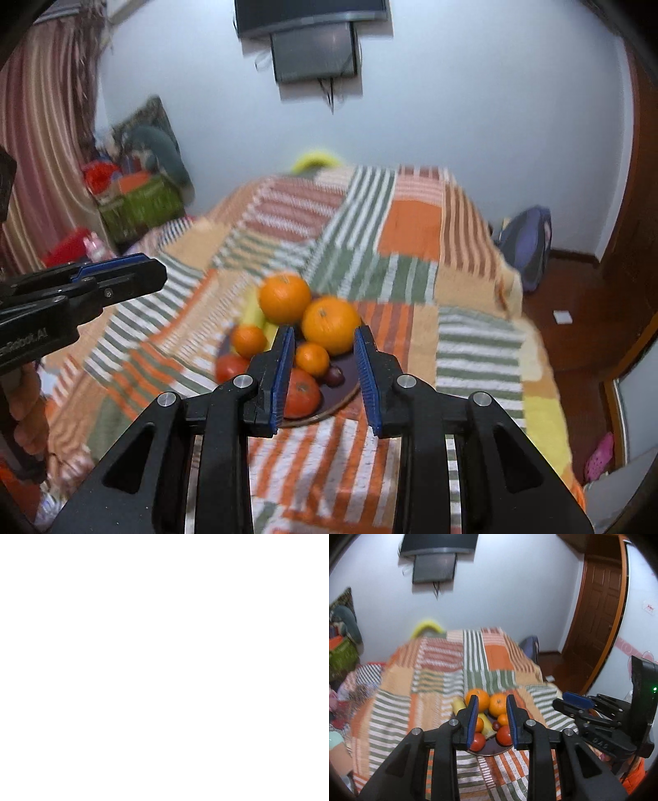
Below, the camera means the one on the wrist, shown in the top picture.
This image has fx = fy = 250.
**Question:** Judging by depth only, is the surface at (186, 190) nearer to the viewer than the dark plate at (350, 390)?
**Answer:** nope

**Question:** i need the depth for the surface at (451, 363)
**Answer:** 25.5 centimetres

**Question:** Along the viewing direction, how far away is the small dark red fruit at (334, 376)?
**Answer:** 24.9 centimetres

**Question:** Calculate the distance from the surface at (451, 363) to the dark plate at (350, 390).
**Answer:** 12.4 centimetres

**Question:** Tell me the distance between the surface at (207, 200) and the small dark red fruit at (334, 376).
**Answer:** 163.5 centimetres

